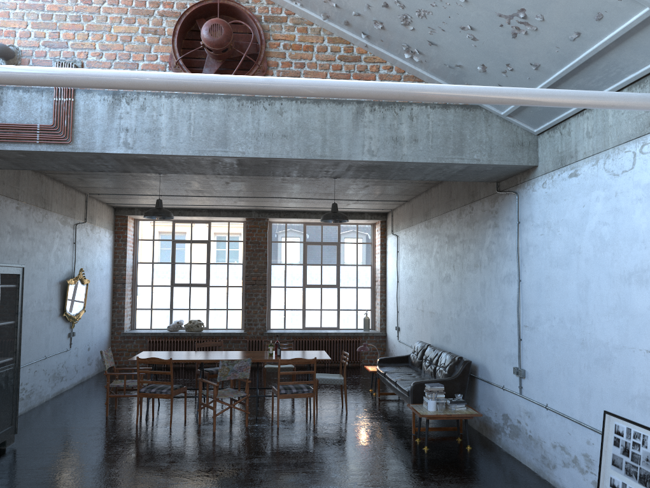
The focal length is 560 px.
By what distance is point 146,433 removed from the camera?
777 cm

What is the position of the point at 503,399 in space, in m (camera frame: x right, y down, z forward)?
(2.27, 1.98, 7.20)

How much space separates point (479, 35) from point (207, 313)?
11.3 m

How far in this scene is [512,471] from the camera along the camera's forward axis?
6.34 m

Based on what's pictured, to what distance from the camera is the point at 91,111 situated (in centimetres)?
590

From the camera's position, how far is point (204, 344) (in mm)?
10349

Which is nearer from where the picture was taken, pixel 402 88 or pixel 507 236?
pixel 402 88

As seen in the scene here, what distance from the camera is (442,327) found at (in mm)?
9781

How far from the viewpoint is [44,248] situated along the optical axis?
9.64 meters

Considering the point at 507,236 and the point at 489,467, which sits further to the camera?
the point at 507,236

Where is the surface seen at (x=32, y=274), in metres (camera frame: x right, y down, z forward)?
(-4.74, 0.49, 9.14)

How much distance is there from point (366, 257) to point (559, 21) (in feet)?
36.5

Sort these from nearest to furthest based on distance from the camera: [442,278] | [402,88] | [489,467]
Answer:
[402,88] < [489,467] < [442,278]

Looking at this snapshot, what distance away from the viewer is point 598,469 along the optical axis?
5113 millimetres

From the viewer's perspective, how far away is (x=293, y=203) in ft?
42.6

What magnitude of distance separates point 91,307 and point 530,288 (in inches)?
370

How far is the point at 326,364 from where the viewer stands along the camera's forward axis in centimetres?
1405

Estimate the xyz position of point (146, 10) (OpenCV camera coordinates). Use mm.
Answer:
(-1943, -2534, 6133)

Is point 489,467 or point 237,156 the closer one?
point 237,156

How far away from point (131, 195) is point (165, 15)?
6322 mm

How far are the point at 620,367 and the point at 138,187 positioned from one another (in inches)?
352

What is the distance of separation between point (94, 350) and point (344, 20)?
9.64 metres

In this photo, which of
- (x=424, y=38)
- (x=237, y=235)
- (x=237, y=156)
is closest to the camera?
(x=424, y=38)
